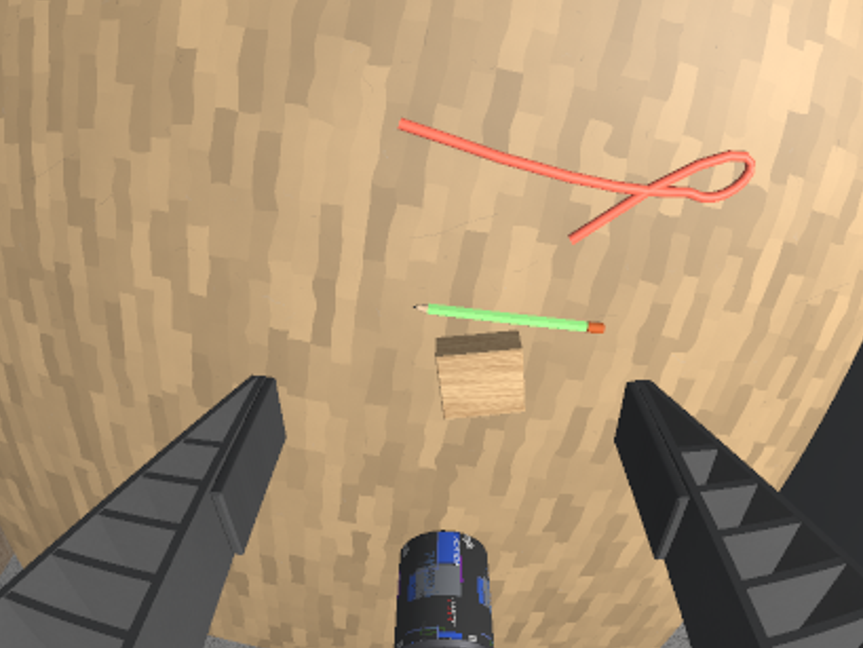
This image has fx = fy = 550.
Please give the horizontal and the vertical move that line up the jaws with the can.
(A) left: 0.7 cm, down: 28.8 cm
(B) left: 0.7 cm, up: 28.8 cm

A

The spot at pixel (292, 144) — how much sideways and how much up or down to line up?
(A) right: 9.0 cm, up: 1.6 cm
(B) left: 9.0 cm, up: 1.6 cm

B

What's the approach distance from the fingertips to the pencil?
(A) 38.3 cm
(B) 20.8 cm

B

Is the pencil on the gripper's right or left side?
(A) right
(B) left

A

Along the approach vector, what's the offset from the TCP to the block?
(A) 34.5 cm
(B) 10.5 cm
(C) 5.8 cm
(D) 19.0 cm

D

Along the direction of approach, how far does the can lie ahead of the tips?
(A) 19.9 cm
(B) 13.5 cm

B

